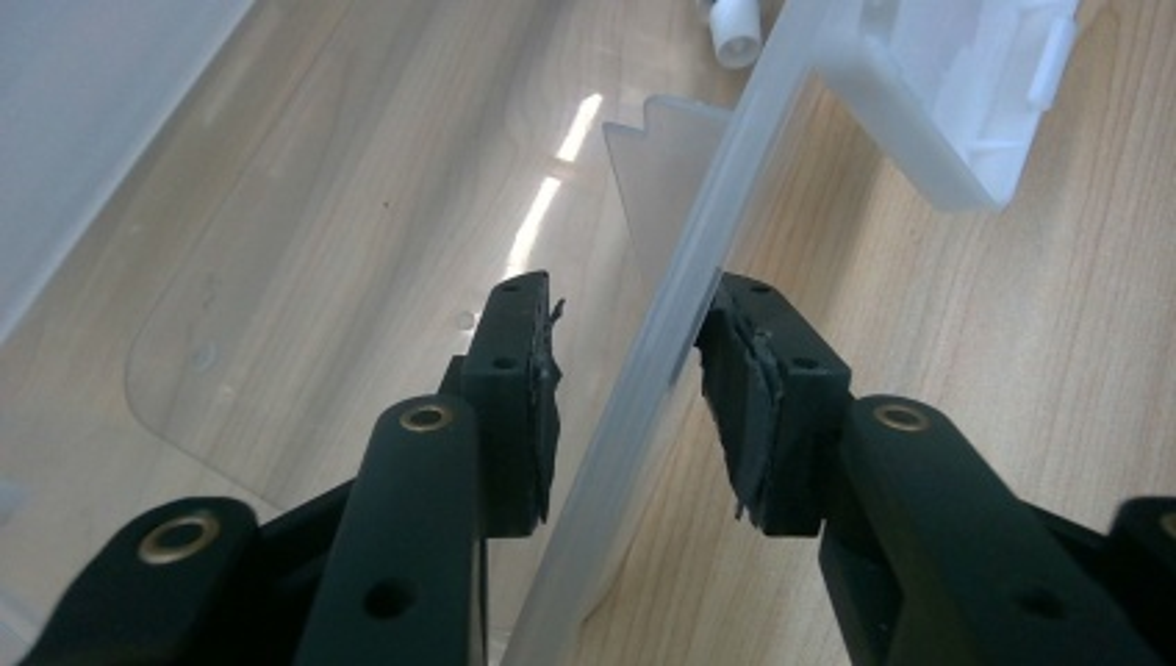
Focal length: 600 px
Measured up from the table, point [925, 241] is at 0.0 cm.
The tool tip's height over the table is 5.6 cm.
